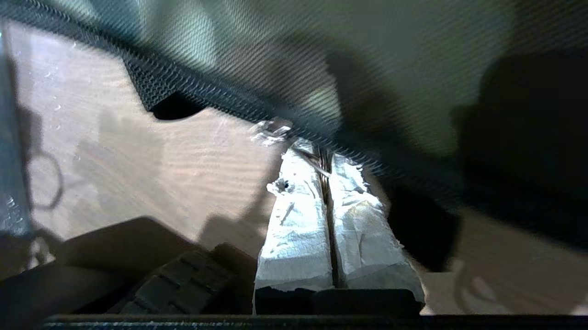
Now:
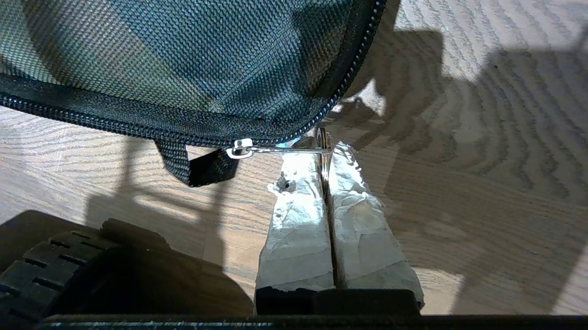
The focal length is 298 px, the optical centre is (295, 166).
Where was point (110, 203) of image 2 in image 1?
[231, 228]
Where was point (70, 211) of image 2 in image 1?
[186, 227]
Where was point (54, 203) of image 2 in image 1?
[173, 216]
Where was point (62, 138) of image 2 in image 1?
[204, 155]
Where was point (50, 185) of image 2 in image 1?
[176, 197]
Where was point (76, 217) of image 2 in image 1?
[191, 234]
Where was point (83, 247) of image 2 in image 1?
[209, 272]
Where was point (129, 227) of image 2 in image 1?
[243, 256]
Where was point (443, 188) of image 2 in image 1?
out of view
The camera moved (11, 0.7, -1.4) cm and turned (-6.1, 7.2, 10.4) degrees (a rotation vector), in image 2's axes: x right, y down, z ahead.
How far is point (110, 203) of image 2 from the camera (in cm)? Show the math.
In image 1: (231, 228)
Lens distortion: small
With the camera's turn undone = (231, 228) rotated by (6.1, -7.2, -10.4) degrees = (202, 211)
Parallax in x = 202 - 110 = 92 px
Pixels from centre = 202 - 295 = -93 px
Depth = (focal length * move right - pixels from centre * move ahead) / parallax = (298 * 11 - (-93) * (-1.4)) / 92 = (3278 - 130.2) / 92 = 3147.8 / 92 = 34.2 cm
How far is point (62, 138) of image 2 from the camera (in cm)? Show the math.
In image 1: (204, 155)
Lens distortion: small
With the camera's turn undone = (204, 155) rotated by (6.1, -7.2, -10.4) degrees = (157, 143)
Parallax in x = 157 - 62 = 95 px
Pixels from centre = 157 - 295 = -138 px
Depth = (focal length * move right - pixels from centre * move ahead) / parallax = (298 * 11 - (-138) * (-1.4)) / 95 = (3278 - 193.2) / 95 = 3084.8 / 95 = 32.5 cm
